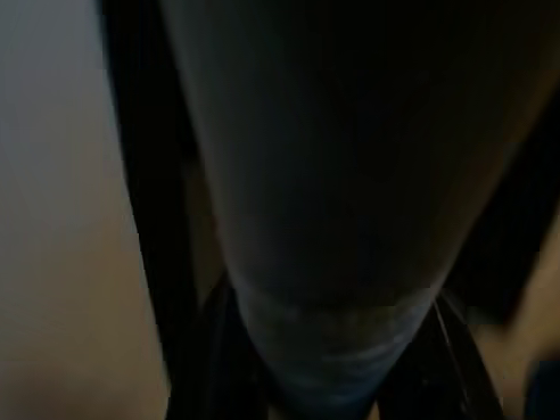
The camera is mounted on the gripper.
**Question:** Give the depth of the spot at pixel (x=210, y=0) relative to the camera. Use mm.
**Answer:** About 40 millimeters.

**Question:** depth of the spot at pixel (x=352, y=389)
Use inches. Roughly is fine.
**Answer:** About 3 inches.

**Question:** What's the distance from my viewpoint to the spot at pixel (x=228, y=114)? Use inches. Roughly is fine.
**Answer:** About 2 inches.

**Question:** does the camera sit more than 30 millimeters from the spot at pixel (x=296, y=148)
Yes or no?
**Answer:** Yes.

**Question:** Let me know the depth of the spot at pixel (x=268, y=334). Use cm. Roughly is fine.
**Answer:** About 7 centimeters.

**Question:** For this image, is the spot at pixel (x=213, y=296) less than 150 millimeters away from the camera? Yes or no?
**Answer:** Yes.

